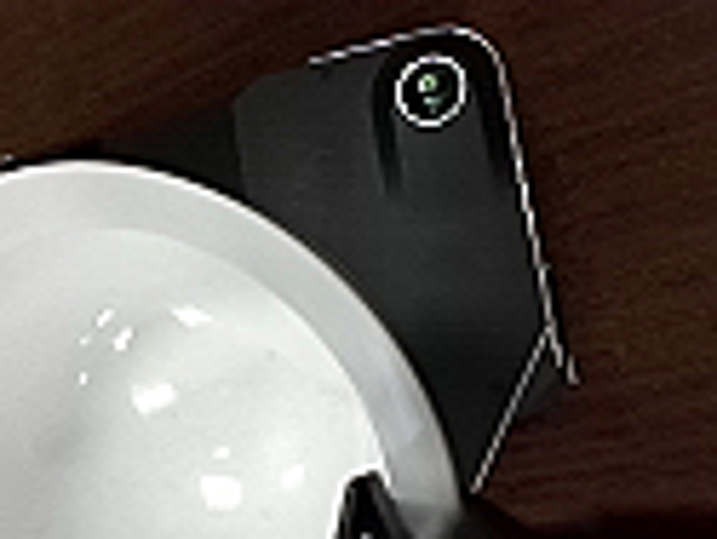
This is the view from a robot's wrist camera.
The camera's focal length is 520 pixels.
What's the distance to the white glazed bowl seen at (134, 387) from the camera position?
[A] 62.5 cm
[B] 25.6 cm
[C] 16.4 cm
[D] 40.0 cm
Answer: [C] 16.4 cm
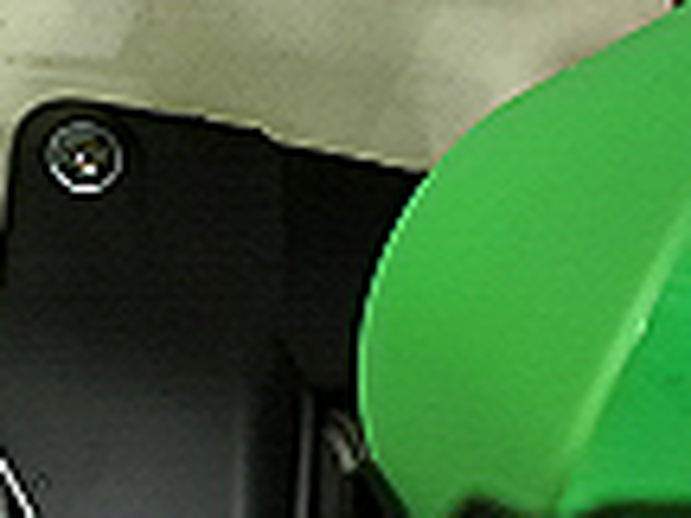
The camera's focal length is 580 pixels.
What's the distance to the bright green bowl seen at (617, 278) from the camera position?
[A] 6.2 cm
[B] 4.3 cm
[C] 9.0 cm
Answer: [C] 9.0 cm
